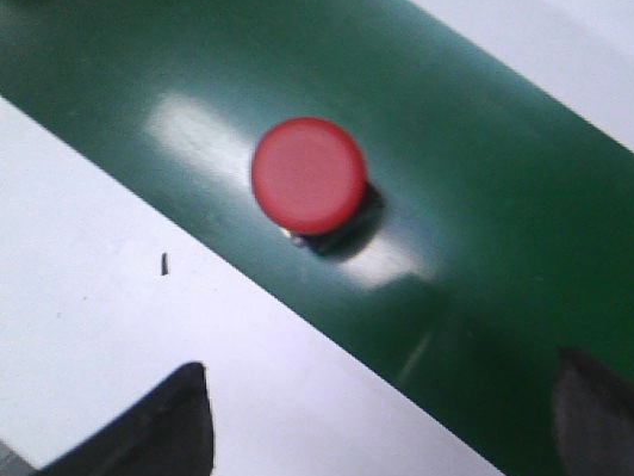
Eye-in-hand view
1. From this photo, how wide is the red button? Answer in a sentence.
The span of the red button from edge to edge is 3.6 cm.
